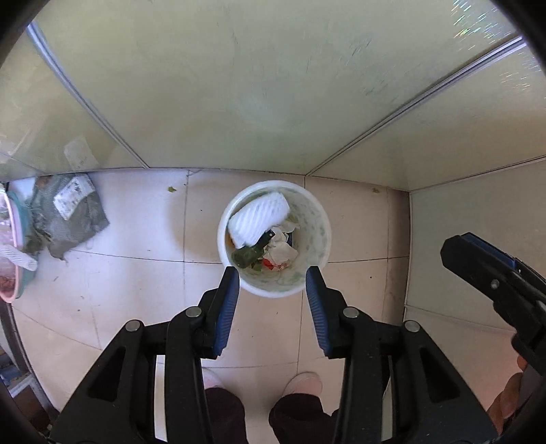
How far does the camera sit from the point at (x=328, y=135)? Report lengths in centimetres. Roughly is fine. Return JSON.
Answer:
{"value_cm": 26}
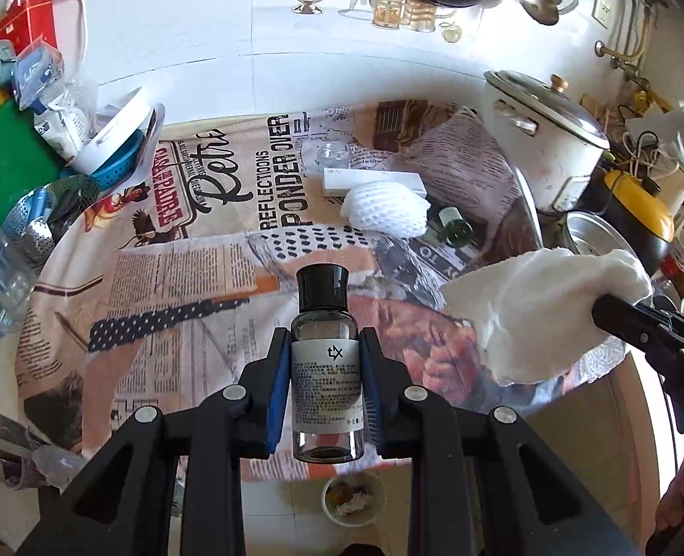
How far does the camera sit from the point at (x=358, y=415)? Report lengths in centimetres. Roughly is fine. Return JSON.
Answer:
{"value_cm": 10}
